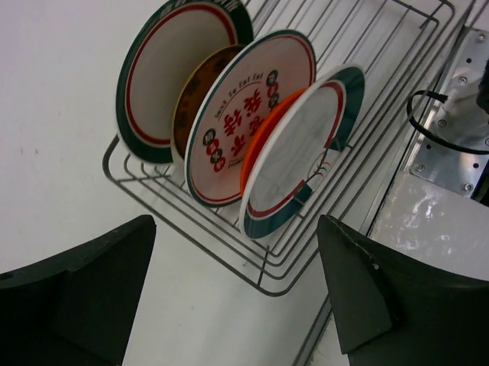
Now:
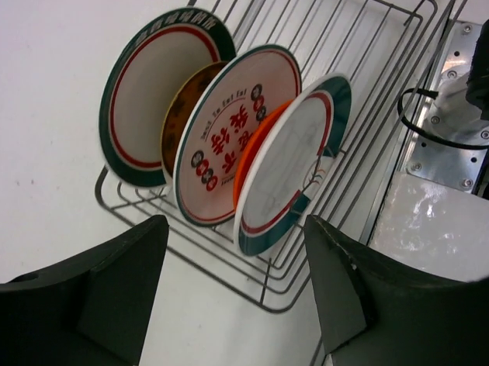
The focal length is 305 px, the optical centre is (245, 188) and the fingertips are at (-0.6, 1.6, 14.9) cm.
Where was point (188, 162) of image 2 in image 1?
[200, 139]
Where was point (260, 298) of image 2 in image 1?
[257, 281]
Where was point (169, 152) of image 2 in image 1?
[181, 129]
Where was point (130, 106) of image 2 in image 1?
[148, 80]
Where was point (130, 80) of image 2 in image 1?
[150, 53]
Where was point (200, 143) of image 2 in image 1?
[213, 122]
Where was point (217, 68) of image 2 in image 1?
[235, 51]
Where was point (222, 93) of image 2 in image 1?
[239, 74]
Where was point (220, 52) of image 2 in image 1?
[238, 35]
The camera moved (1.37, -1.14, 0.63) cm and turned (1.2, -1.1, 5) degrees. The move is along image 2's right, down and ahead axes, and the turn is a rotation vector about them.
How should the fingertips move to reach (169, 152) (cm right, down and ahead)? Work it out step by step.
Same point in image 1: (181, 129)
Lens distortion: small
Corrected for the turn = (181, 129) rotated by (-1.2, 1.1, -5) degrees = (183, 141)
Shift in x = 183 - 169 = 14 px
Pixels from centre = 183 - 245 = -62 px
Depth = (focal length * move right - pixels from centre * move ahead) / shift = (305 * 1.37 - (-62) * 0.63) / 14 = (417.85 - (-39.06)) / 14 = 456.91 / 14 = 32.6 cm
Right of the camera = (x - centre x) * depth / focal length = (169 - 245) * 32.6 / 305 = -8.1 cm
Down from the camera = (y - centre y) * depth / focal length = (152 - 188) * 32.6 / 305 = -3.8 cm
Offset = (right, down, depth) - fingertips = (-8.1, -3.8, 32.6) - (-0.6, 1.6, 14.9) = (-7.5, -5.4, 17.7) cm
Between the fingers? no
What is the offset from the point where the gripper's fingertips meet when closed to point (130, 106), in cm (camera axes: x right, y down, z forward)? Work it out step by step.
Same point in image 1: (148, 80)
Lens distortion: small
Corrected for the turn = (148, 80) rotated by (-1.2, 1.1, -5) degrees = (146, 96)
Shift in x = 146 - 130 = 16 px
Pixels from centre = 146 - 245 = -99 px
Depth = (focal length * move right - pixels from centre * move ahead) / shift = (305 * 1.37 - (-99) * 0.63) / 16 = (417.85 - (-62.37)) / 16 = 480.22 / 16 = 30.0 cm
Right of the camera ≈ -11.4 cm
Down from the camera ≈ -8.2 cm
Offset = (right, down, depth) - fingertips = (-11.4, -8.2, 30.0) - (-0.6, 1.6, 14.9) = (-10.8, -9.8, 15.1) cm
Between the fingers? no
